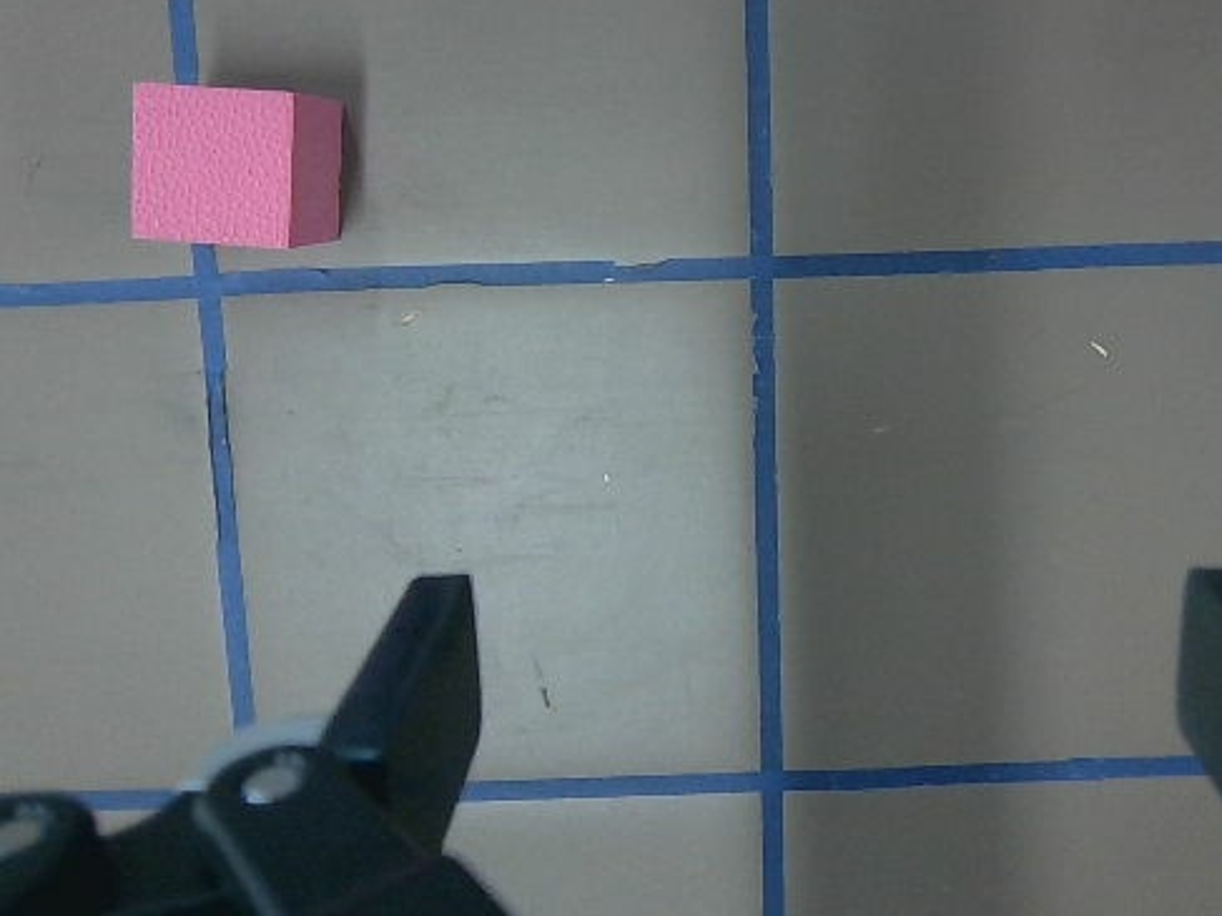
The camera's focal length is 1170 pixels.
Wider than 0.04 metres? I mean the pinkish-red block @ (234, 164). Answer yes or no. yes
